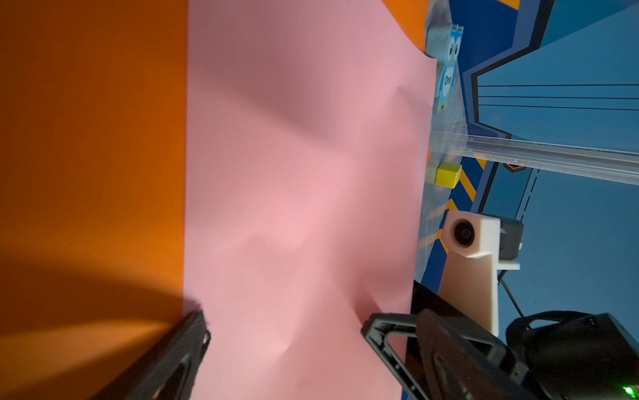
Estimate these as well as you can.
how far forward must the claw go to be level with the topmost pink sheet at (304, 173)
A. 1.8 cm
B. 4.0 cm
-> B.
To line the hand up with the topmost pink sheet at (304, 173), how far left or right, and how far up or down?
A. left by 0.4 cm / up by 4.8 cm
B. left by 0.4 cm / down by 4.8 cm
-> A.
Is the orange sheet at (90, 138) inside 20 cm of the manipulator's finger tips?
A. No
B. Yes
-> B.
